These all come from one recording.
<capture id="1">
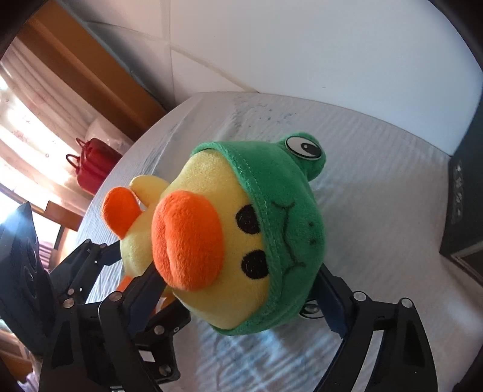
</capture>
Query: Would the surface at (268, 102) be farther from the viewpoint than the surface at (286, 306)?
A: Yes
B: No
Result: A
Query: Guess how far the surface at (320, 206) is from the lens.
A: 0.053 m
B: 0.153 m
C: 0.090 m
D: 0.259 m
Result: B
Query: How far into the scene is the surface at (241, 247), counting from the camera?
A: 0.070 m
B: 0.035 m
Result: A
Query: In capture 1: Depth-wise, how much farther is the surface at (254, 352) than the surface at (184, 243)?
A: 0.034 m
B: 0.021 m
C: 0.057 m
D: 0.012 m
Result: C
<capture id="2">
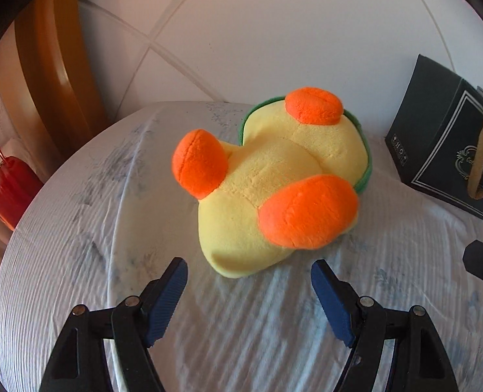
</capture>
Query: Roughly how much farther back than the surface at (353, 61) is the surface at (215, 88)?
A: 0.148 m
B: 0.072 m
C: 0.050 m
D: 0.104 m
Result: D
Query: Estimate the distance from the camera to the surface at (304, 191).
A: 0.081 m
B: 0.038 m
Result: A
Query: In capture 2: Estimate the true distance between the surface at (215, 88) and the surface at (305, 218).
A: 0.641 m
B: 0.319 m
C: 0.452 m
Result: B
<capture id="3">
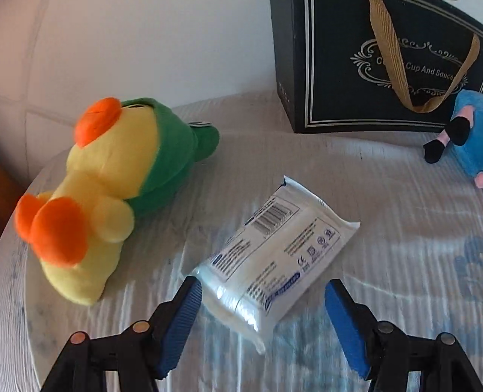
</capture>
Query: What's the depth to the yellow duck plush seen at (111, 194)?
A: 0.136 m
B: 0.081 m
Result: A
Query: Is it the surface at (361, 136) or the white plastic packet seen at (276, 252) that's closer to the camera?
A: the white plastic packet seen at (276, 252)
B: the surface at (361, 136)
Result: A
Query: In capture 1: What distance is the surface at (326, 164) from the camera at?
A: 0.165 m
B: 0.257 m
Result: A
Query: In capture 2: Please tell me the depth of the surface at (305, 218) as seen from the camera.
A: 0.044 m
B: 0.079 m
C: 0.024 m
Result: B
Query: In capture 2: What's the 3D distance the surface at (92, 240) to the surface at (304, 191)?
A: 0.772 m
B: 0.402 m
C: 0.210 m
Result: C
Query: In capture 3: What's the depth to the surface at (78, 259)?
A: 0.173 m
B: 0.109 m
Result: B
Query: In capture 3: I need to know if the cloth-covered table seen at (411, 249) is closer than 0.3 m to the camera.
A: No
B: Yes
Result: B
